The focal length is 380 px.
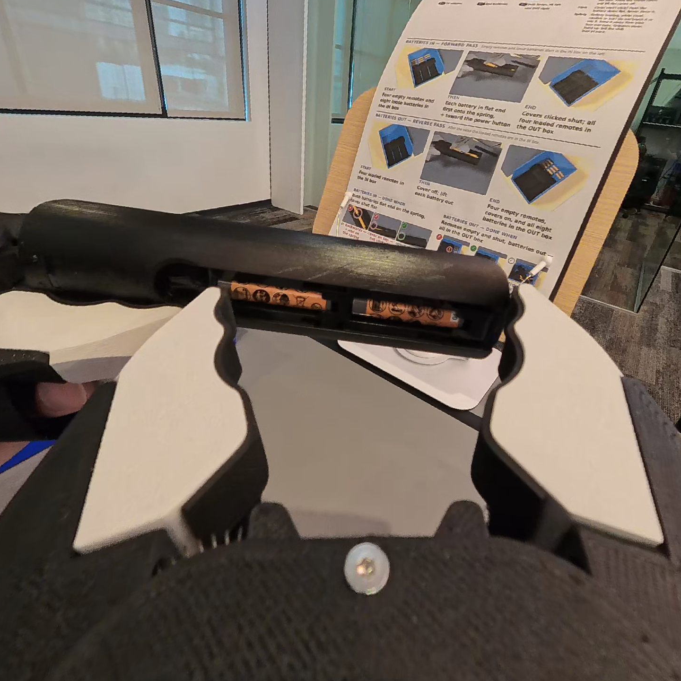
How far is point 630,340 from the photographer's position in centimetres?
201.1

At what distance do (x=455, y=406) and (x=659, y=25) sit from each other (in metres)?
0.44

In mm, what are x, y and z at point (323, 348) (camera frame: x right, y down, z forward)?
(-21, 6, 568)

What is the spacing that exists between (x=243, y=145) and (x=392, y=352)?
3.34 m

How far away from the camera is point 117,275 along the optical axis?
0.464 ft

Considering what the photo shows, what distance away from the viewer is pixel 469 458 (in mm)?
418

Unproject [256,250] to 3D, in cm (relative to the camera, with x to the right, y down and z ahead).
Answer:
(-2.9, -3.3, 13.5)

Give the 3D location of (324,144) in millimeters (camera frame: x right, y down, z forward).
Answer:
(-142, -1891, 3479)

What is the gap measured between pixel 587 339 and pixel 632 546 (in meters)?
0.05

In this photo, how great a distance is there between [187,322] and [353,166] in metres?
0.43

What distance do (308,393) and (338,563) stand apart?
437 millimetres

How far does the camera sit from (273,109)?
3238mm

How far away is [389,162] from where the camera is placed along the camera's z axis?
17.50 inches

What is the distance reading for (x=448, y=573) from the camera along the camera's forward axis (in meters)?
0.05

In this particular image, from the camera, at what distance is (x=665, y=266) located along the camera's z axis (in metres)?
3.10

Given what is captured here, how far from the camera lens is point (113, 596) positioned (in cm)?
5.8

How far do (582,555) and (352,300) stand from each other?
10.1 cm

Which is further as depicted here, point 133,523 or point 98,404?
point 98,404

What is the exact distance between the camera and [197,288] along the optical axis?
0.483 ft
